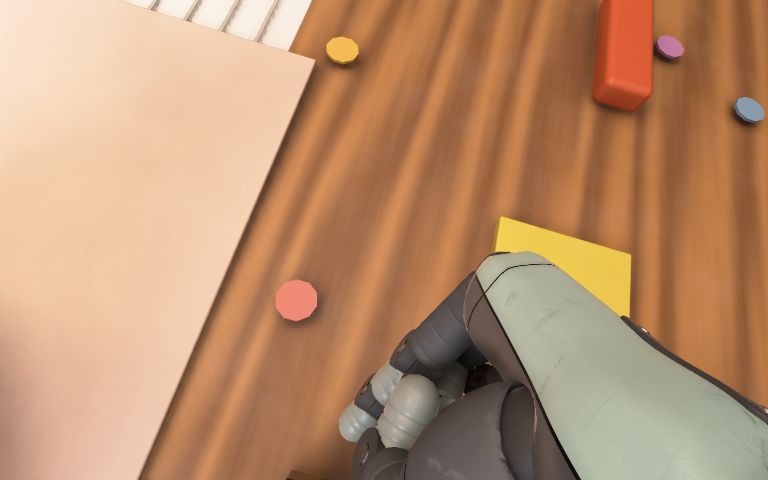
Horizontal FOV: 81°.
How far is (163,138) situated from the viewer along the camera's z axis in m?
0.380

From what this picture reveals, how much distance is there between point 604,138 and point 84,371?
488mm

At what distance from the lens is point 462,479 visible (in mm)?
91

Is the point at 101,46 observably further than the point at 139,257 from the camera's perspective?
Yes

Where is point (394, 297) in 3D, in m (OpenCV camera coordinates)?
(0.008, 0.046, 0.363)

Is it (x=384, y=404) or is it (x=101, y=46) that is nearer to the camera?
(x=384, y=404)

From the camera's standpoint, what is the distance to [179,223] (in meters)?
0.353

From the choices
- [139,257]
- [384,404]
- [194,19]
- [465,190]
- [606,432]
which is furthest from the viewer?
[194,19]

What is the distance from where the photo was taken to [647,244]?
0.415 meters

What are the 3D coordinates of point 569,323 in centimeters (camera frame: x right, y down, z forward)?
(4.0, 1.8, 9.8)

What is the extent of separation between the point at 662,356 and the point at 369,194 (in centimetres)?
32.1

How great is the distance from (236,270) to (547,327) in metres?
0.296

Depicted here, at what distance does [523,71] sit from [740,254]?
0.893 feet

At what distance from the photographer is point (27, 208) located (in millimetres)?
342

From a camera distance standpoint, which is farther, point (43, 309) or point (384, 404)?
point (43, 309)

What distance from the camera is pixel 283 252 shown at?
364 millimetres

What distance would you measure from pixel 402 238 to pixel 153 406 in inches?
8.61

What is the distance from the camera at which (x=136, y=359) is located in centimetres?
31.2

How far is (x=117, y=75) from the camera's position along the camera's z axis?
1.302 ft

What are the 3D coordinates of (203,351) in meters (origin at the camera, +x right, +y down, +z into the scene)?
(-0.130, 0.080, 0.328)

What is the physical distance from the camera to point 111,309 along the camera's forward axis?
322 mm

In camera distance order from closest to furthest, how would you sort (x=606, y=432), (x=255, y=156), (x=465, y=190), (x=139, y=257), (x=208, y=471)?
(x=606, y=432)
(x=208, y=471)
(x=139, y=257)
(x=255, y=156)
(x=465, y=190)

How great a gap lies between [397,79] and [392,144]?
3.03 inches
